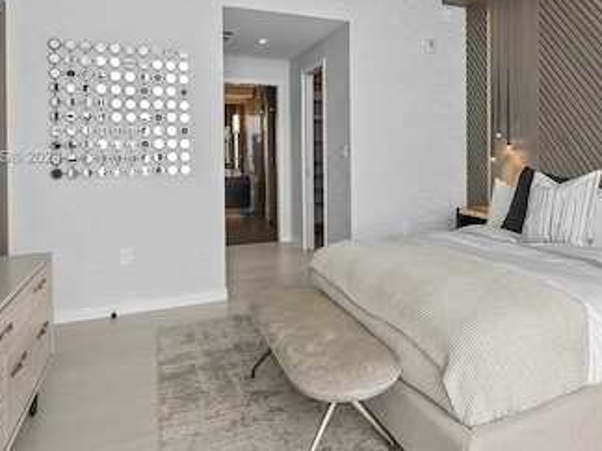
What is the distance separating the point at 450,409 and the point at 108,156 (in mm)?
3352

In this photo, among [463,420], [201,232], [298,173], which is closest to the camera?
[463,420]

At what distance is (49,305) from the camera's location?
9.66 ft

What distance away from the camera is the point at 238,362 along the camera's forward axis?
10.8 feet

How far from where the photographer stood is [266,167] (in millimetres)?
7911

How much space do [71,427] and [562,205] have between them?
2.83 m

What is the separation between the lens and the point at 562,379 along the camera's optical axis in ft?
5.85

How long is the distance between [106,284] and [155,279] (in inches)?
12.8

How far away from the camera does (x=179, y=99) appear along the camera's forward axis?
170 inches

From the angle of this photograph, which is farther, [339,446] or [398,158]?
[398,158]

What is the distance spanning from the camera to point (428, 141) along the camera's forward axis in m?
5.12

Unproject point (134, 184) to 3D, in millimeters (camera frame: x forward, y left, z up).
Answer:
(4358, 1219, 353)

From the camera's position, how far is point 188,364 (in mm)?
3359

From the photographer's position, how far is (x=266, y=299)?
286cm

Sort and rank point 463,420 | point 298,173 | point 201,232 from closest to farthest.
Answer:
point 463,420, point 201,232, point 298,173

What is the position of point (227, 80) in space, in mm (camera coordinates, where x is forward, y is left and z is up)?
(6710, 875, 1867)

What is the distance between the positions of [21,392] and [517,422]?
74.9 inches

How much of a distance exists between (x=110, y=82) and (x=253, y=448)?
2.94 metres

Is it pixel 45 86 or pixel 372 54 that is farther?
pixel 372 54

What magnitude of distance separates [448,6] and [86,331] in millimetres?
4280

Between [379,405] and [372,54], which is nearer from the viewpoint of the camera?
[379,405]

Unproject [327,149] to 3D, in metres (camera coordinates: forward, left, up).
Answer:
(5.63, -0.32, 0.85)

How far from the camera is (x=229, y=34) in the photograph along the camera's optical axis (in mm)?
5400
